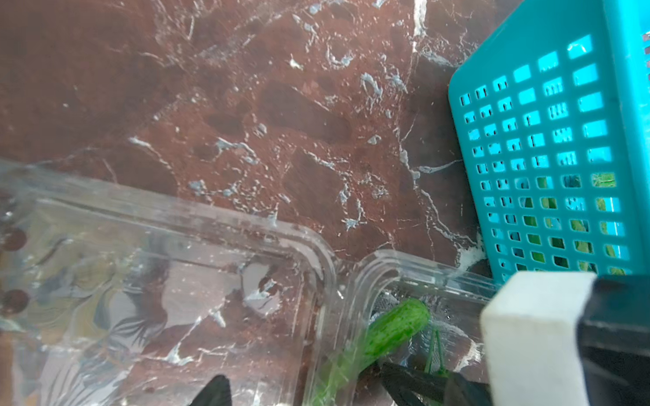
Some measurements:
1. Let me know whether the surface at [519, 202] is farther from the camera than 36 cm. (Y/N)
N
2. From this vantage point, how far off is the surface at [262, 76] (centimetres)? Leave out the unit.
15.3
3. What depth would a depth sensor at the camera report for the surface at [228, 238] (centimetres)? Leave out the unit.
14.2
